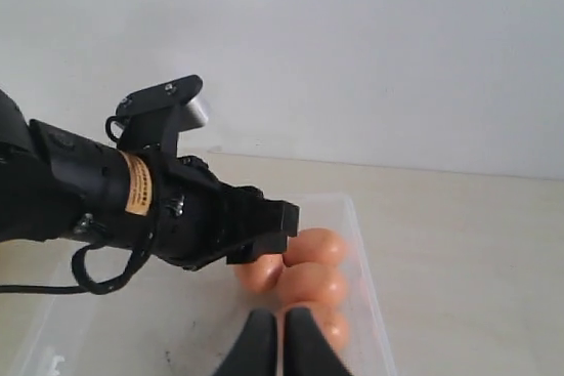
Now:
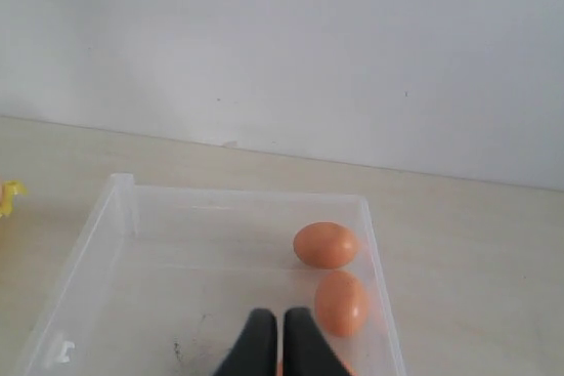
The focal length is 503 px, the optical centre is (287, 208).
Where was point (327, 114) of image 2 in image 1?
[307, 114]
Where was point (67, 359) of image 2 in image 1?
[57, 372]
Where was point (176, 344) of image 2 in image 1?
[167, 353]
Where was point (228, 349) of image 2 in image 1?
[219, 355]
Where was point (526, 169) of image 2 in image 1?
[507, 158]
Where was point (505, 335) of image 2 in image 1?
[492, 324]
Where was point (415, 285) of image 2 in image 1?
[402, 279]
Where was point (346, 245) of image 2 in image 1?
[331, 243]
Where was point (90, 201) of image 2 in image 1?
hidden
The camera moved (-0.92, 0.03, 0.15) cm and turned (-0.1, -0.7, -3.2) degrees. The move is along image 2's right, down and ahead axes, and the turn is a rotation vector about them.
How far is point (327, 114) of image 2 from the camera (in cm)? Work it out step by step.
Match in image 1: (307, 114)
Lens distortion: small
Corrected for the turn = (307, 114) rotated by (0.1, 0.7, 3.2) degrees = (318, 114)
Disparity in x = 318 - 327 = -9 px, too small to triangulate
Depth by eye ~ 59.7 cm
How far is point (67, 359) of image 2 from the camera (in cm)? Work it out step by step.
Match in image 1: (57, 372)
Lens distortion: small
Corrected for the turn = (57, 372) rotated by (0.1, 0.7, 3.2) degrees = (56, 357)
Disparity in x = 56 - 67 = -11 px
Pixels from centre = 56 - 287 = -231 px
Depth = (focal length * move right - pixels from centre * move ahead) / disparity = (503 * (-0.92) - (-231) * 0.15) / (-11) = (-462.76 - (-34.65)) / (-11) = -428.11 / (-11) = 38.9 cm
